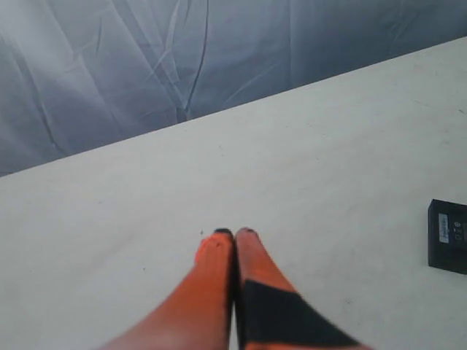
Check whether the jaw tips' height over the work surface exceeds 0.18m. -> Yes
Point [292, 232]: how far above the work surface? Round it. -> 0.00m
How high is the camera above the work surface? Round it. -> 0.41m
